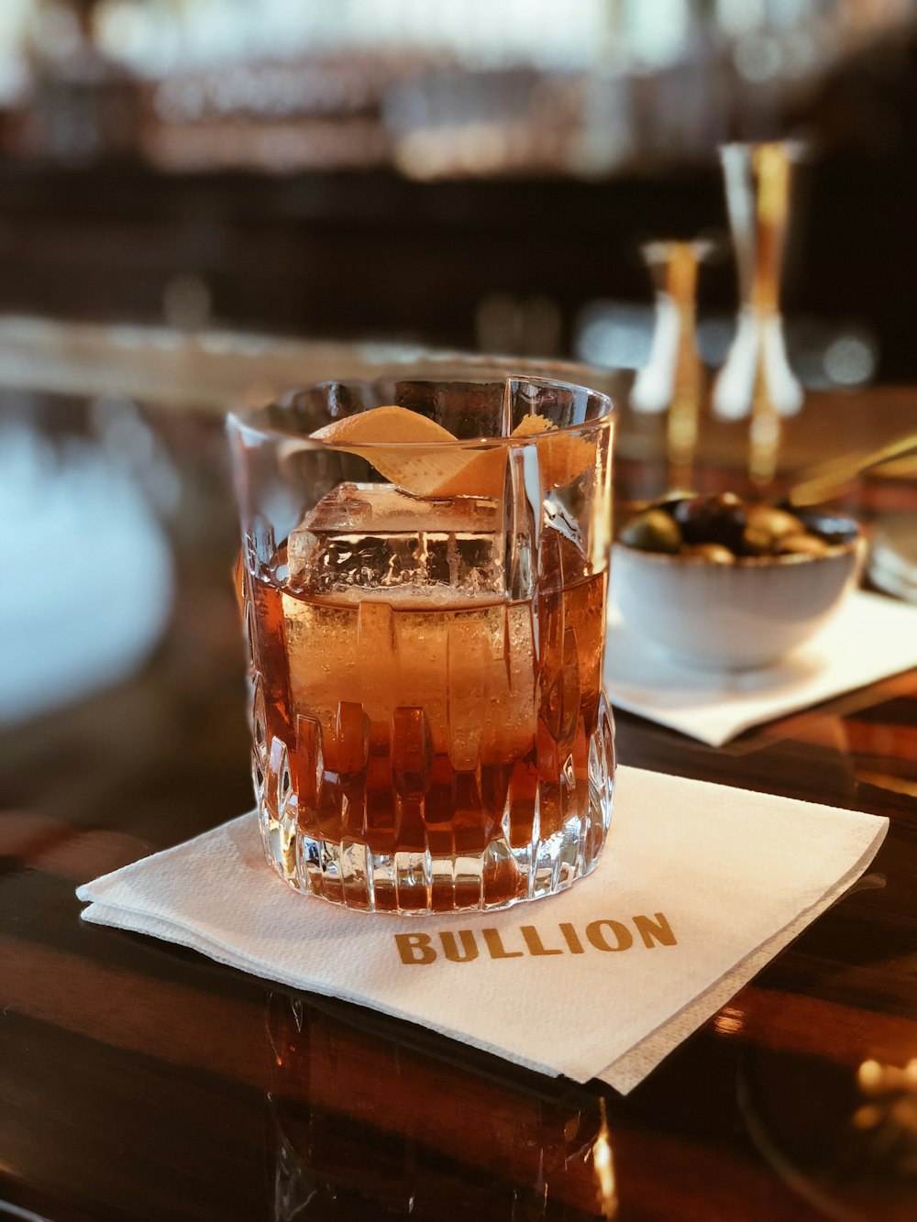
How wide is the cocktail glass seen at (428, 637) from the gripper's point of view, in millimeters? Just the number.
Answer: 77
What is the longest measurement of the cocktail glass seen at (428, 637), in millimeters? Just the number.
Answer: 116
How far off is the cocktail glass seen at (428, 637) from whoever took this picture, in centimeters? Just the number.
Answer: 42.7
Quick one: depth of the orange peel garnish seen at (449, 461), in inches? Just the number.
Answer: 16.1
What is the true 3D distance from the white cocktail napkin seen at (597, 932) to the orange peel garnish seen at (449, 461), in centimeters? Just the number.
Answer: 10.4
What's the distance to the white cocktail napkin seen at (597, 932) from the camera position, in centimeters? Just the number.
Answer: 41.9
